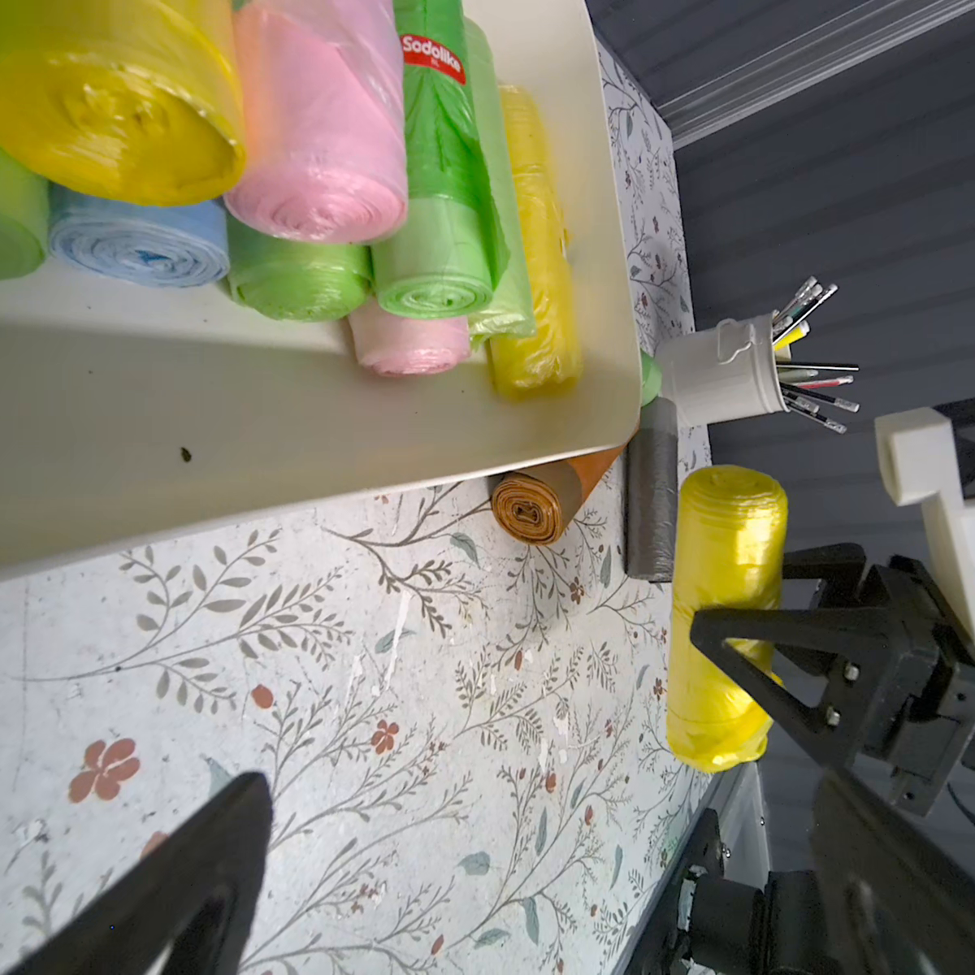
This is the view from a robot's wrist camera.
Would light from a torch held at the grey roll at <654, 444> have to travel left or right across the picture to reach the yellow roll at <101, 86>?

Left

If a text caption were centered exactly between the yellow roll at <101, 86> and the grey roll at <654, 444>, on which side of the caption would the yellow roll at <101, 86> be: right or left?

Left

A gripper starting at the camera moves straight at a fixed speed. Which of the grey roll at <654, 444> or the yellow roll at <101, 86> takes less time to reach?

The yellow roll

